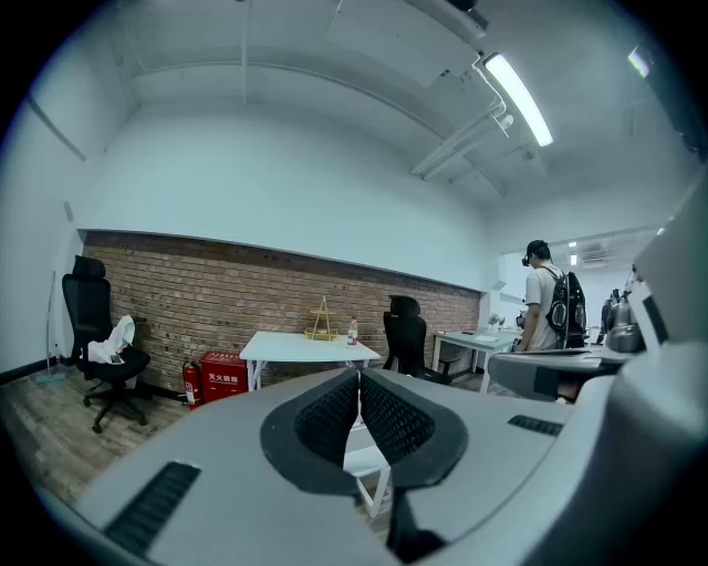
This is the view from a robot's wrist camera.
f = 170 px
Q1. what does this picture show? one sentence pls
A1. A wide-angle robot camera view of an office-like room, with grey gripper parts in the foreground, tables and chairs along a brick wall, and a person in a cap standing on the right.

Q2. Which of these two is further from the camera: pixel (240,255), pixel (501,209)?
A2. Pixel (501,209)

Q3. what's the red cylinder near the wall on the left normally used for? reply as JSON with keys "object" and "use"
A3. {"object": "fire extinguisher", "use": "putting out small fires"}

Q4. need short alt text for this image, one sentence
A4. Fisheye view of a room with a brick-faced wall, white tables, black office chairs and a person wearing a backpack.

